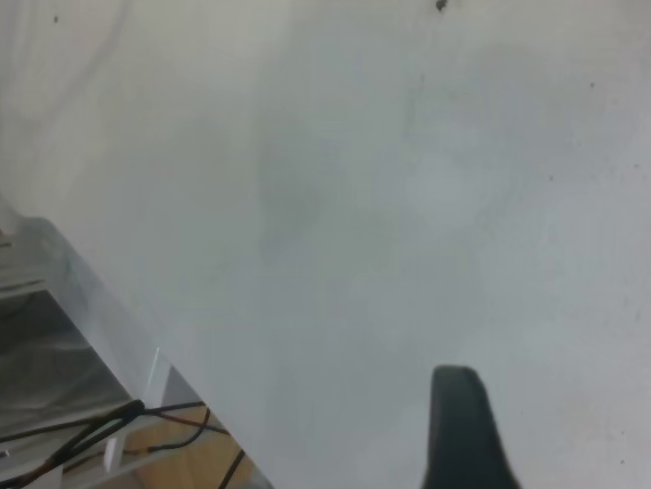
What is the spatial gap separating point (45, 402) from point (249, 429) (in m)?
1.042

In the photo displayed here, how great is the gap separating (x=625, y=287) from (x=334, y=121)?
0.415 feet

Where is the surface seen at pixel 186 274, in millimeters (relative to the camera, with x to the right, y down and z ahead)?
(-73, 16, 366)

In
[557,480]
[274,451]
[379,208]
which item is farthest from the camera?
[274,451]

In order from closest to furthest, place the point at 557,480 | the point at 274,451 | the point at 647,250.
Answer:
the point at 647,250
the point at 557,480
the point at 274,451

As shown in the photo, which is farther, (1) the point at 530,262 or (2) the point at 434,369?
(2) the point at 434,369

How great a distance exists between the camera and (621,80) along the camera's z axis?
0.654ft

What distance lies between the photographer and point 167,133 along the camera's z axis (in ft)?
1.178

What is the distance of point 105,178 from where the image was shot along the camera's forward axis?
409 mm

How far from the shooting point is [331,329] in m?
0.296

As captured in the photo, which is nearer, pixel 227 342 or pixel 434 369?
pixel 434 369

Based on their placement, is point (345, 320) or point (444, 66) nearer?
point (444, 66)

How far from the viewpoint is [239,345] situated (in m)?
0.343

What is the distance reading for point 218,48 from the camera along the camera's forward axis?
0.320 meters

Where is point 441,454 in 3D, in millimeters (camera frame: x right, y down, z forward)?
(16, 29, 95)

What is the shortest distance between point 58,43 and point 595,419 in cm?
36.5

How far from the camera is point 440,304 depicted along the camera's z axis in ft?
0.835

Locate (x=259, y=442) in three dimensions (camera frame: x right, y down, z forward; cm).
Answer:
(-3.2, 9.8, 34.3)

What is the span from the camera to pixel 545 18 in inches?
8.36

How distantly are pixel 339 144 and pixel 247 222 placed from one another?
7.0 centimetres

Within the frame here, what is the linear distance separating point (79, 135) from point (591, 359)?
1.070 feet

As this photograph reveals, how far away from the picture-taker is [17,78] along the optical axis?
1.544ft
